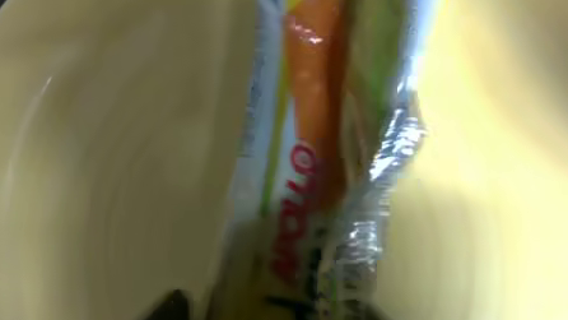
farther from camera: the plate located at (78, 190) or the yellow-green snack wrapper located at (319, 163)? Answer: plate
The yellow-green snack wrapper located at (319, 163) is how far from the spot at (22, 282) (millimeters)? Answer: 97
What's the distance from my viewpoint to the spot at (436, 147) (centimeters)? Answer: 10.1
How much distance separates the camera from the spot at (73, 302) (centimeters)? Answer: 11.9
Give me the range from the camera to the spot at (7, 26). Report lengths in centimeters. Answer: 11.1
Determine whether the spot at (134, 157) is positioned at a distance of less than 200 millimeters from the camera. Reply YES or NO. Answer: YES
